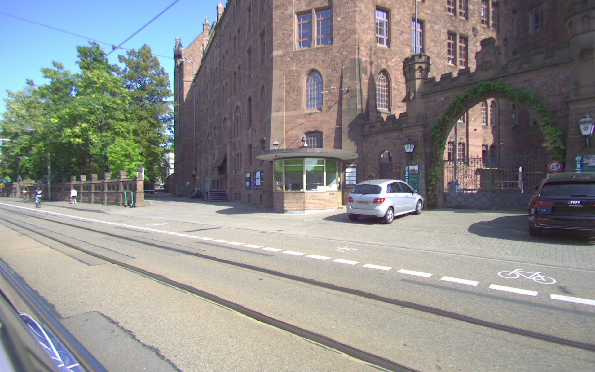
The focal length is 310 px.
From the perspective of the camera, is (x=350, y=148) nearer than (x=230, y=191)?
Yes

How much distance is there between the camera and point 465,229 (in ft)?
32.1

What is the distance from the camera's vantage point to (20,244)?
346 inches

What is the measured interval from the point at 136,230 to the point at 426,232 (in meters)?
10.4

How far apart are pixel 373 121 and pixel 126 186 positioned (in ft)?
66.3

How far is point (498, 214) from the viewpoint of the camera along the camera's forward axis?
12.1m

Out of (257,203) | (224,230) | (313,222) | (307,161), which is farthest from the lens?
(257,203)

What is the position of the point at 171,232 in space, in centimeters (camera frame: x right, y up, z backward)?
(-439, -166, -1122)

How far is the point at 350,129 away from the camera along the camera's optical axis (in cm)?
1814

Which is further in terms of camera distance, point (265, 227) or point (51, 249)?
point (265, 227)

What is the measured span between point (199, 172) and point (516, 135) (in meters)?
40.6

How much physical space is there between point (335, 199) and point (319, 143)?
622 cm

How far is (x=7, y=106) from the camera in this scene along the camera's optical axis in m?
57.2

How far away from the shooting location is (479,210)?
1332 centimetres

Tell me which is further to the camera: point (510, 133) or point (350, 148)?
point (510, 133)

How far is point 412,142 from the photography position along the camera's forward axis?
596 inches

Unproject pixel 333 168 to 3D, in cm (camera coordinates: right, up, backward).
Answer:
(220, 88, -1680)

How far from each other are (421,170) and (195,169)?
42441mm

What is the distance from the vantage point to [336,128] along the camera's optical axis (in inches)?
736

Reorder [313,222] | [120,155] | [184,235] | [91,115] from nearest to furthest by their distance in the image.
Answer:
[184,235]
[313,222]
[120,155]
[91,115]

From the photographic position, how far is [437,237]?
876 centimetres

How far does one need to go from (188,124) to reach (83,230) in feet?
145

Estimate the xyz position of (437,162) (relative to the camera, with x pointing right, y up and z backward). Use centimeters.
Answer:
(689, 106, -1478)
